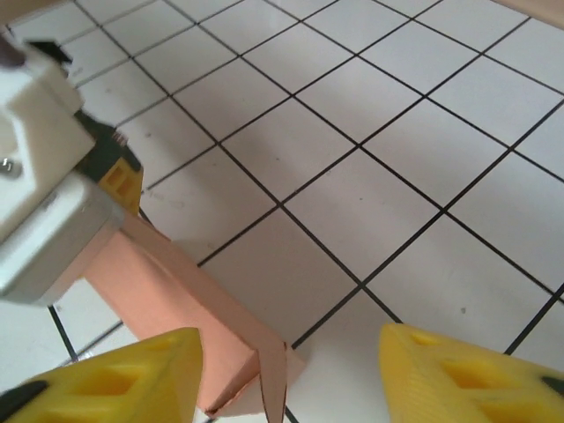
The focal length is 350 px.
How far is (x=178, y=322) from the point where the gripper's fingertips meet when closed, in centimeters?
8.0

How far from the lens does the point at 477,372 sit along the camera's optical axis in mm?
70

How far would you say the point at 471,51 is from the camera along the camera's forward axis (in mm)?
398

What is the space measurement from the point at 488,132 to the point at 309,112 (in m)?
0.177

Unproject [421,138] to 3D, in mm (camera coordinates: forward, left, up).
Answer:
(339, -137, 75)

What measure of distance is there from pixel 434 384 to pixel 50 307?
0.309m

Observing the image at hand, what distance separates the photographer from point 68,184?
0.100m

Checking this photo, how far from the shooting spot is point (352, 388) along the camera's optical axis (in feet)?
0.770

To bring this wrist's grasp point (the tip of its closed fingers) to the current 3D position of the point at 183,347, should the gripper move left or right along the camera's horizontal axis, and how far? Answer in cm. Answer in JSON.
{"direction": "left", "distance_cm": 2.5}

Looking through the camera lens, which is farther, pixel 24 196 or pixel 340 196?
pixel 340 196

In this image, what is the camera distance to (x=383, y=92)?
1.229ft

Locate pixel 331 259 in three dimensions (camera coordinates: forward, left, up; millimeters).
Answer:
(283, -41, -36)

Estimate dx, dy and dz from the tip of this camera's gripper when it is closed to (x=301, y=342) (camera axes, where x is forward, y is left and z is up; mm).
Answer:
(160, -13, -58)

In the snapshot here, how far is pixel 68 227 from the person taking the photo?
100 mm

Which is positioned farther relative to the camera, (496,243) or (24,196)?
(496,243)

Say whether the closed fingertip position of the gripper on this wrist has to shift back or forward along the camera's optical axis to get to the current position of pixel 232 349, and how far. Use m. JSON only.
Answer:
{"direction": "forward", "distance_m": 0.051}

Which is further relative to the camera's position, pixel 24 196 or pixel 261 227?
pixel 261 227

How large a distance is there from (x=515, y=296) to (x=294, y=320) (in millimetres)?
165

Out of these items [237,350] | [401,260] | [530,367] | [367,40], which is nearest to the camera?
[530,367]

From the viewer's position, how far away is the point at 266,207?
12.30 inches

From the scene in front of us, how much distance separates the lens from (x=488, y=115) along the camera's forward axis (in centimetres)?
34.8

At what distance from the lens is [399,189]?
312 millimetres

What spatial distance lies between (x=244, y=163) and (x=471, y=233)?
21.1cm

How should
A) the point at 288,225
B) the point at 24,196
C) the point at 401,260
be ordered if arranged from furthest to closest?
the point at 288,225, the point at 401,260, the point at 24,196

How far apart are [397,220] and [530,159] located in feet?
0.471

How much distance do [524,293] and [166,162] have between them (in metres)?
0.329

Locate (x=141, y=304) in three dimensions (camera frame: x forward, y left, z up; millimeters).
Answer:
(163, 66, -42)
